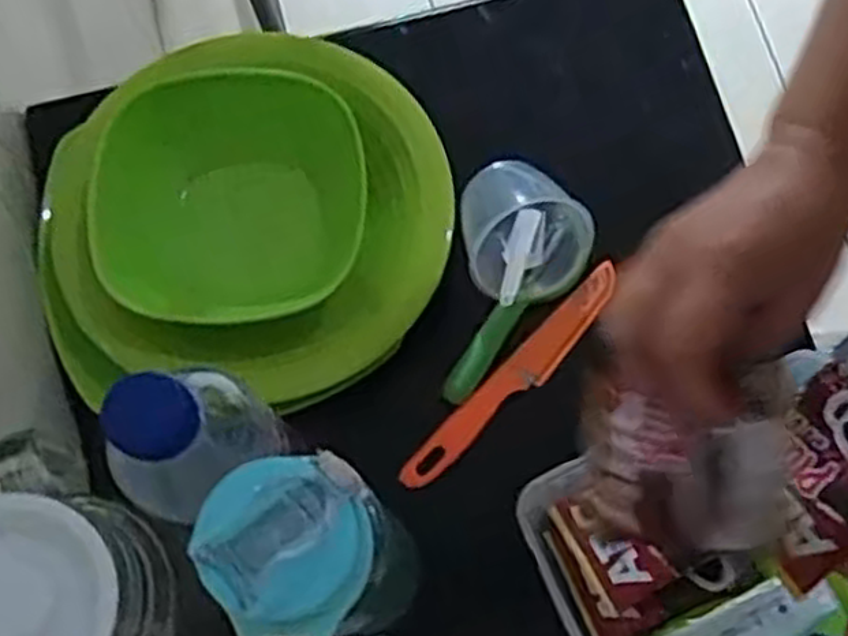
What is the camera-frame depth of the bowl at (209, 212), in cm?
55.5
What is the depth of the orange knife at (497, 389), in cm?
57.0
